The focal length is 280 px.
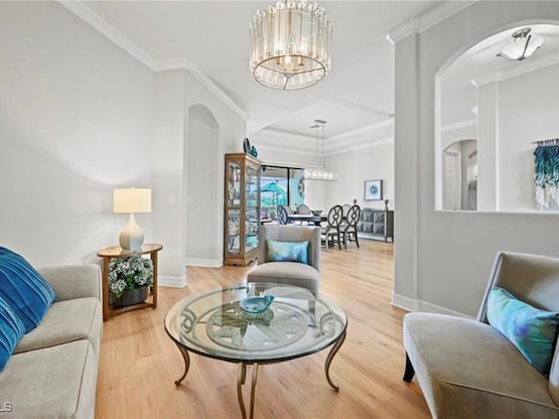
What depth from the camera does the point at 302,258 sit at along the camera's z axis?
3040mm

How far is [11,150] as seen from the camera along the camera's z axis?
1.97m

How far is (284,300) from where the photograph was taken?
205 centimetres

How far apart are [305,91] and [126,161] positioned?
9.34 ft

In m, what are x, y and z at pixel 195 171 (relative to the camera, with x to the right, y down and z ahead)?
(-1.42, -0.64, 4.64)

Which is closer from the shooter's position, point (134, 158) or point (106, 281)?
point (106, 281)

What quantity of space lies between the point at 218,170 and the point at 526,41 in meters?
4.05

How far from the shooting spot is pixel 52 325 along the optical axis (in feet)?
4.72

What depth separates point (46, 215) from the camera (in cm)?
226

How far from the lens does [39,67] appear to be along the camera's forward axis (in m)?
2.17

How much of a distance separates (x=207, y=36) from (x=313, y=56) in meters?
1.68

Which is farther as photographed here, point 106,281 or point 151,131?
point 151,131

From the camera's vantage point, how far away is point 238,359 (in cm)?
125

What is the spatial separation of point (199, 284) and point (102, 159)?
6.25ft

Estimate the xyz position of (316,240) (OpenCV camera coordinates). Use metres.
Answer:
(0.41, 0.34, 3.14)

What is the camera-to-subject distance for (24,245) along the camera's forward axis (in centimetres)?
209

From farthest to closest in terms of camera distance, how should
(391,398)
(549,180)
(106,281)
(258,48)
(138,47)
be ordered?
(549,180), (138,47), (106,281), (258,48), (391,398)

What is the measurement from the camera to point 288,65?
2.18 metres

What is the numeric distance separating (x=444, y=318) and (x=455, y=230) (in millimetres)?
1259

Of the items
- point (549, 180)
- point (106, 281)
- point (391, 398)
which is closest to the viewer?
point (391, 398)

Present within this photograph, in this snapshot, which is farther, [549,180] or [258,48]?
[549,180]

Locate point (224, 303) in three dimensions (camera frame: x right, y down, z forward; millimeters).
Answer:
(-401, 673, 1978)

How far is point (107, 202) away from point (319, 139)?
6846 mm
